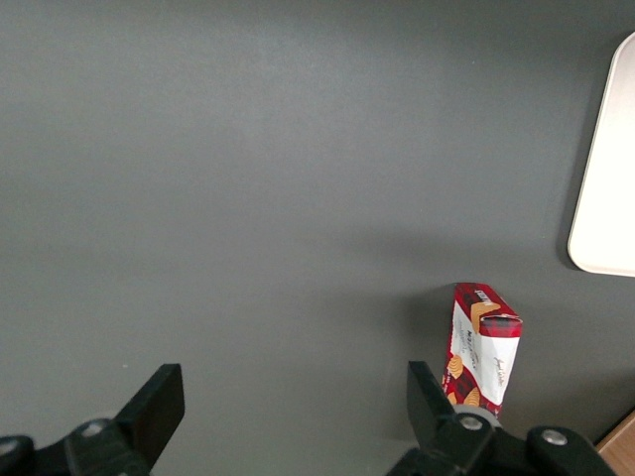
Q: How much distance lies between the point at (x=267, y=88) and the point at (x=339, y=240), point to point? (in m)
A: 0.202
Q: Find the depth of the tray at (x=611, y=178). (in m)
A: 0.434
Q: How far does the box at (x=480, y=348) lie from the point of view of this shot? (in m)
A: 0.401
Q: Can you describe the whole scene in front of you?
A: I see a mostly bare, plain grey surface with my two black gripper fingers reaching in from the bottom edge. A small red and white box stands near the right finger, and part of a flat, pale object with rounded corners shows at the right edge. A bit of something brown and wood-like is visible in the bottom right corner.
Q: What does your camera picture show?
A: It shows a grey surface with a small red and white carton, part of a pale rounded-corner object, a brown wood-like corner and my black gripper fingers.
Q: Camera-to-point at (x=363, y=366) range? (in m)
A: 0.526
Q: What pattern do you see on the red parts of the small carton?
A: The red parts have a dark plaid pattern.
